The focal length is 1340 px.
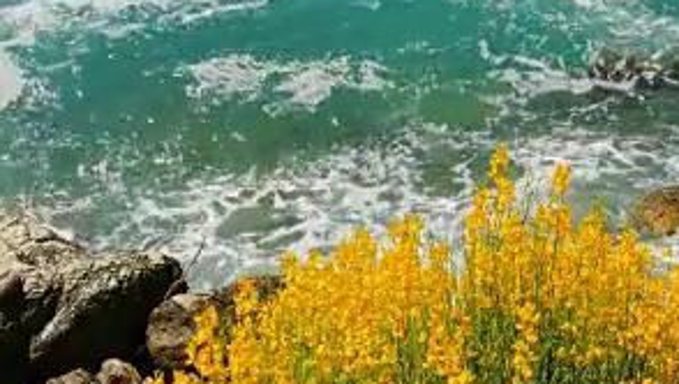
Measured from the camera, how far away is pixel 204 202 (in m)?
17.6

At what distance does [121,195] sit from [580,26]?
7.96 m

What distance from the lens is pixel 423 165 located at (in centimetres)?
1813

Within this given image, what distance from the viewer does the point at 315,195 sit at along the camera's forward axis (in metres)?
17.6

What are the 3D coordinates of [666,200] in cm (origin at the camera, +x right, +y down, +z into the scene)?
(407, 10, 1661)

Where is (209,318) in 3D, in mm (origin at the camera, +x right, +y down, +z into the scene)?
(-650, 627, 6710)

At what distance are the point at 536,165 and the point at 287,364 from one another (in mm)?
11412

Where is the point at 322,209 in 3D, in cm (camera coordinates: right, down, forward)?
(-22, 22, 1726)

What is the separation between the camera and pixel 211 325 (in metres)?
6.69

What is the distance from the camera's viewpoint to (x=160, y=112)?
771 inches

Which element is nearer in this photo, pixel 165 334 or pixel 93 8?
pixel 165 334

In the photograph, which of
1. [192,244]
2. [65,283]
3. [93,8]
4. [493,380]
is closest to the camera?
[493,380]

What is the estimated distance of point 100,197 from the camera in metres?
17.7

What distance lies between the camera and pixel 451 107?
1945 centimetres

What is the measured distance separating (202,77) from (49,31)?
301cm

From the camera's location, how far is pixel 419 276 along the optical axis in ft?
24.0

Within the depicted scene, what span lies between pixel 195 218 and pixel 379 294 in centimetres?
1020

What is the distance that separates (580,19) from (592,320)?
14.8 m

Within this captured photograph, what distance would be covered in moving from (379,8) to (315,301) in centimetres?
1534

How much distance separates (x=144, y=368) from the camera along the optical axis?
46.8 feet

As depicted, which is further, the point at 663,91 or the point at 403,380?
the point at 663,91

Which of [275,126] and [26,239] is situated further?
[275,126]

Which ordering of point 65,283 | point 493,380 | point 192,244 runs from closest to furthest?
1. point 493,380
2. point 65,283
3. point 192,244
